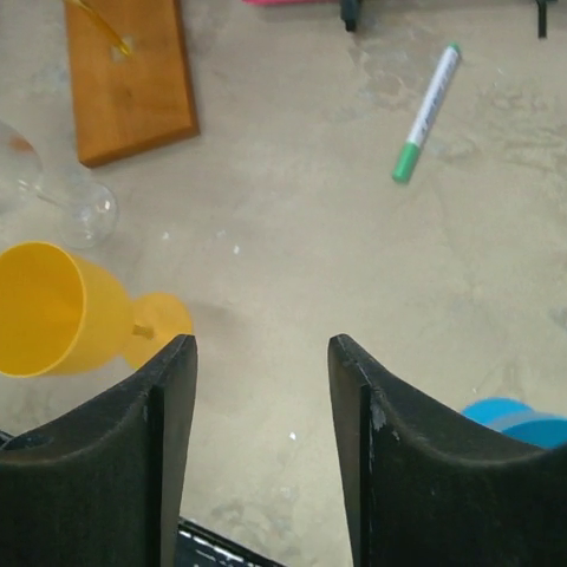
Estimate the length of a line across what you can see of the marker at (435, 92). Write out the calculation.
True size ≈ 12.5 cm
Endpoints: (398, 182), (456, 44)
Size in the image = sqrt((456 - 398)^2 + (182 - 44)^2) = 150 px
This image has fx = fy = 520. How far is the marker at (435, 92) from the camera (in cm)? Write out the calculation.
Depth = focal length * true size / size in the image = 520 * 12.5 / 150 = 43.3 cm
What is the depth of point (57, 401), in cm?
48.1
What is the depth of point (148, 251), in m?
0.479
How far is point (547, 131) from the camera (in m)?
0.398
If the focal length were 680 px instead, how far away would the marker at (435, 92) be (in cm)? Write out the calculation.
Depth = focal length * true size / size in the image = 680 * 12.5 / 150 = 56.7 cm
